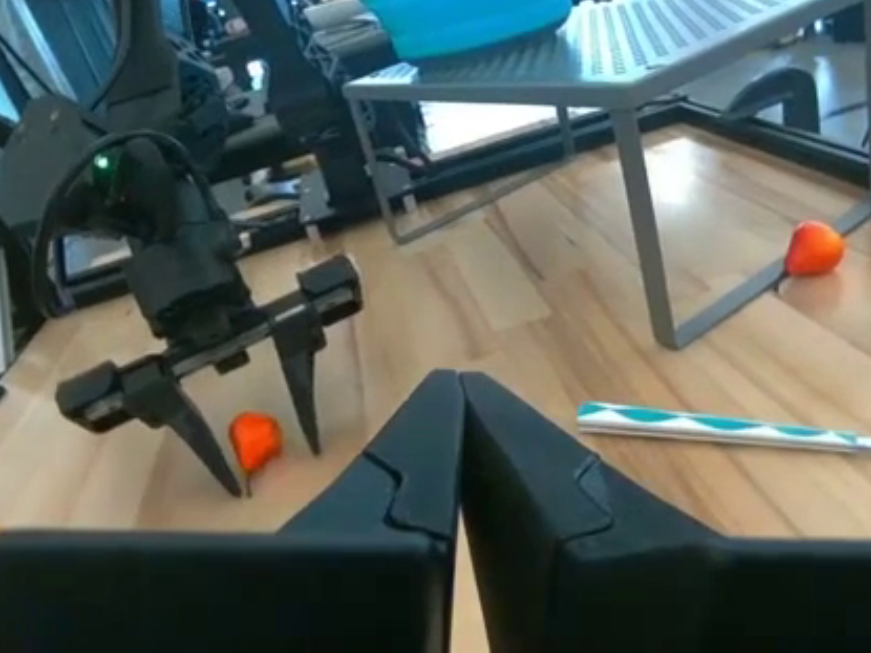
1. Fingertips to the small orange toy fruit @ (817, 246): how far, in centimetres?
38.0 cm.
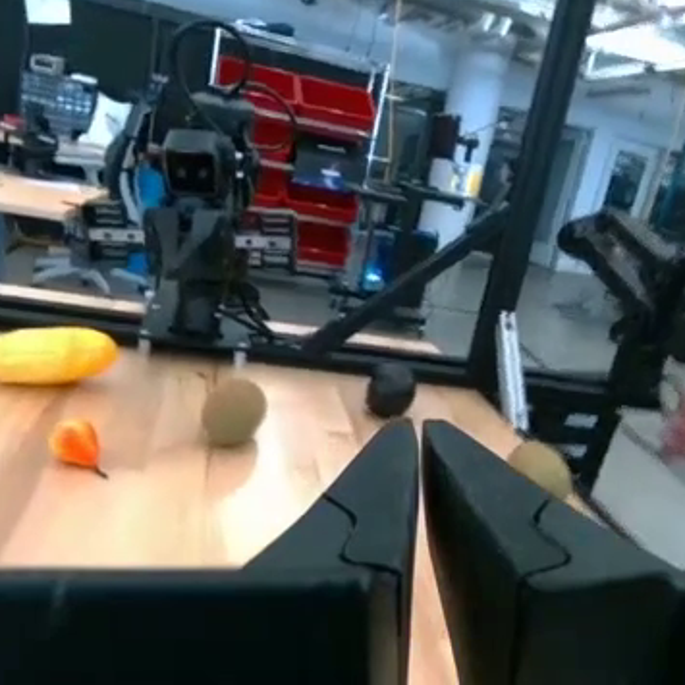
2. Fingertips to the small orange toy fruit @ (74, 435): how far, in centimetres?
41.3 cm.
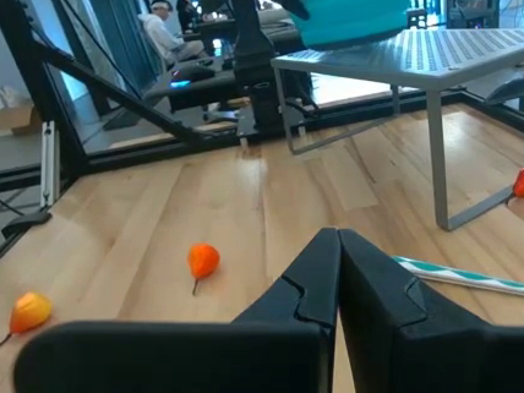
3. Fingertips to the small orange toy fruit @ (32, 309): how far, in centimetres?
36.9 cm.
